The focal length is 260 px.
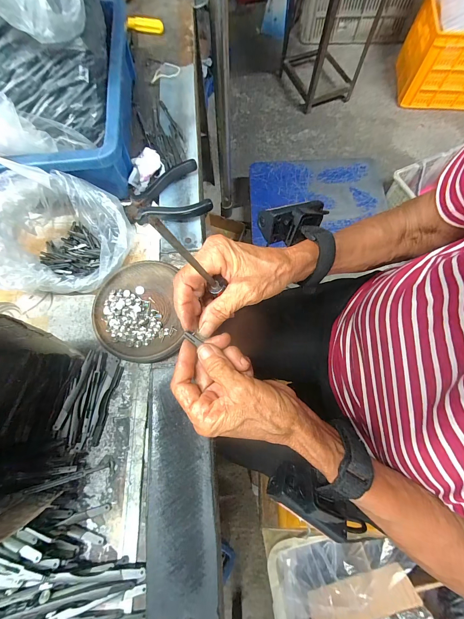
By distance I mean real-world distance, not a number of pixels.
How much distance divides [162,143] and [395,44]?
5.973 ft

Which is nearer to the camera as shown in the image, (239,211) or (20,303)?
(20,303)

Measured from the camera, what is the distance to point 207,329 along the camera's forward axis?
0.730ft

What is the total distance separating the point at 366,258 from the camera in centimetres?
30.1

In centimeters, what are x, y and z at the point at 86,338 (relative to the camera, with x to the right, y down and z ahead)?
(-16.3, 3.5, 28.4)

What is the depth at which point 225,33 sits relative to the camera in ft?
1.900

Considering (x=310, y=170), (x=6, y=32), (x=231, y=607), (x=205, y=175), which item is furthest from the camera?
(x=205, y=175)

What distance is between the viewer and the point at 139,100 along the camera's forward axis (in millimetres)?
416

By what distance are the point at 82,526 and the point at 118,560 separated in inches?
1.70

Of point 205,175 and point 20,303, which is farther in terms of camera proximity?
point 205,175

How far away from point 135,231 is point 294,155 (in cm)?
116.6

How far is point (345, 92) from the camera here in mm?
1355

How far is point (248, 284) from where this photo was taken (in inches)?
8.29

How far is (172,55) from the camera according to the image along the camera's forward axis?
461mm

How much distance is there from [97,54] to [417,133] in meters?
1.501

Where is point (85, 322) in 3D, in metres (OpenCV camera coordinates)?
(-0.168, 0.017, 0.293)

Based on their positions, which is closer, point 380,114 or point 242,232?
point 242,232

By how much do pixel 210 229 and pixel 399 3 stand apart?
1.426 metres

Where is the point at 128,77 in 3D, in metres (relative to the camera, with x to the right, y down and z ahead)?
(-0.156, -0.341, 0.414)

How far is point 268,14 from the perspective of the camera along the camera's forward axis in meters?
1.490

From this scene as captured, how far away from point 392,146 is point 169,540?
5.288 ft

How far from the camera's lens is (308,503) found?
0.652 ft

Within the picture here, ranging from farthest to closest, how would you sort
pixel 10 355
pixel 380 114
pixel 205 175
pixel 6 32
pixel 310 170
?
pixel 380 114, pixel 205 175, pixel 310 170, pixel 6 32, pixel 10 355
